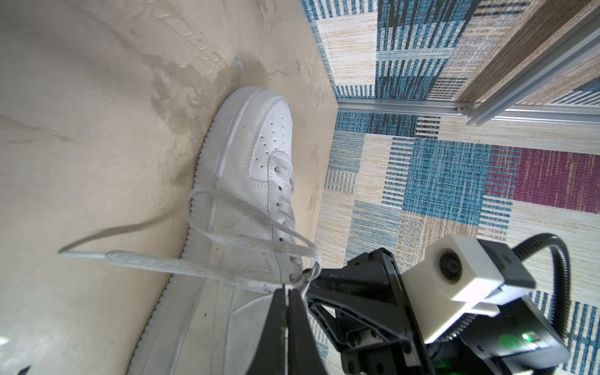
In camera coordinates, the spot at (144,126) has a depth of 14 centimetres.
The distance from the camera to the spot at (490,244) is 14 centimetres.
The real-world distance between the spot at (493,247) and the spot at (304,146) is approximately 34 centimetres.
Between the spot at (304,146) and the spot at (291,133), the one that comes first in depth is the spot at (291,133).
